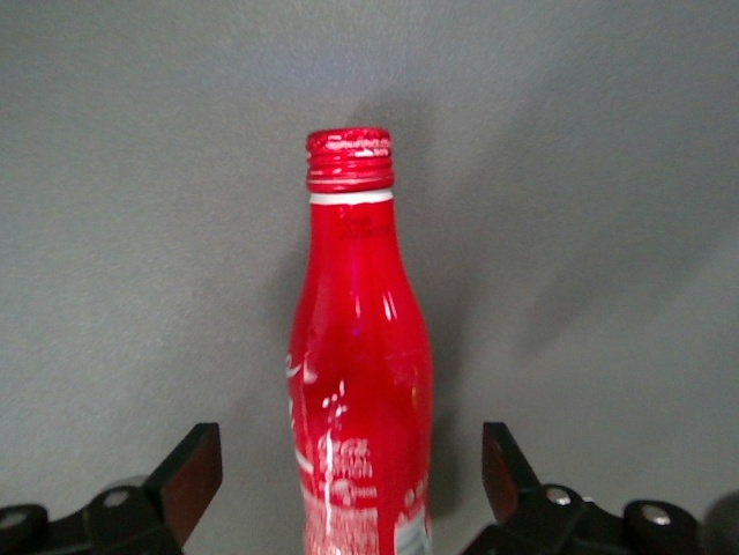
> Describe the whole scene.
A shiny red bottle with a red cap and a white ring at its neck is in front of a plain grey surface. Two dark gripper fingers with reddish-brown inner faces reach in from the bottom, one on either side of it. Soft shadows fall across the grey surface.
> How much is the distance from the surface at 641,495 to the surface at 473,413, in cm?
9.2 centimeters
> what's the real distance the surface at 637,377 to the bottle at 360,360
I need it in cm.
13.3 centimeters
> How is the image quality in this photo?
The image is somewhat soft and grainy, with dim lighting and faint shadows on the grey background.
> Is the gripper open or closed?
It is open.
